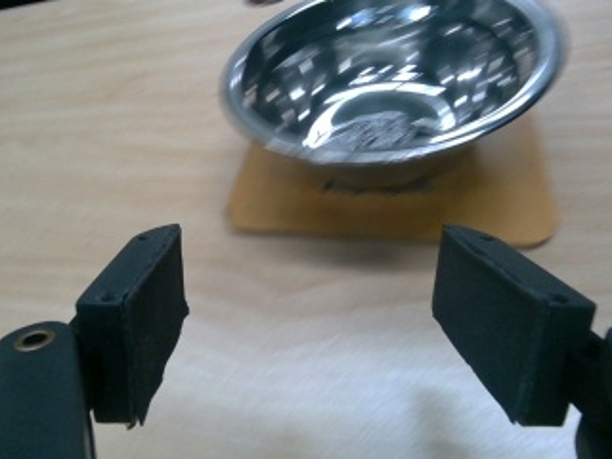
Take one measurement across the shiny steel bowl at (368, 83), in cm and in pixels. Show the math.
Actual size ≈ 12.4 cm
Edges: (222, 90), (544, 90)
Size in the image = 544 − 222 = 322 px
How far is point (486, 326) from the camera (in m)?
0.081
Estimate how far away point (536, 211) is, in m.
0.167
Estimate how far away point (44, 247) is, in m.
0.225
